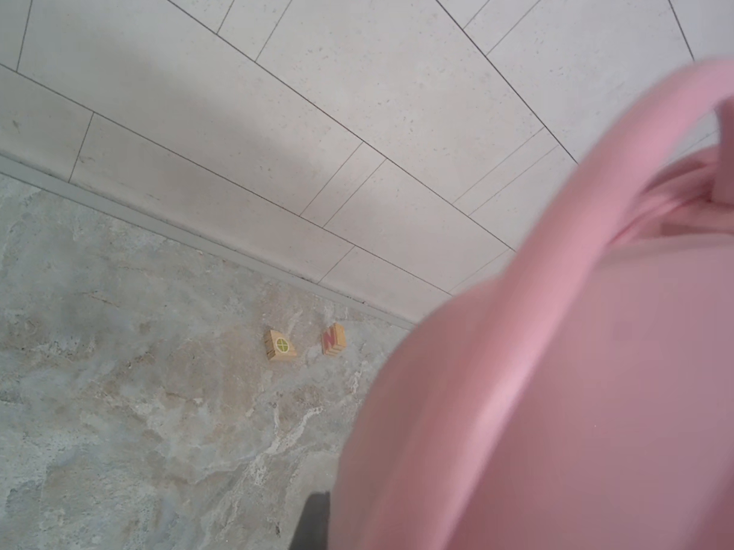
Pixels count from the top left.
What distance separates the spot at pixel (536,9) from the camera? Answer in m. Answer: 0.380 m
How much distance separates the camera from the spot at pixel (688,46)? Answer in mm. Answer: 438 mm
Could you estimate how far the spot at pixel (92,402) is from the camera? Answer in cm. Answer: 29.7 cm
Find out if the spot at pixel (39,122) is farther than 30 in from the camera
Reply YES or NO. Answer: NO
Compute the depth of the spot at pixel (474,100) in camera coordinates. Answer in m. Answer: 0.437 m
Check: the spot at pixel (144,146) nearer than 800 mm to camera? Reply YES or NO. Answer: YES
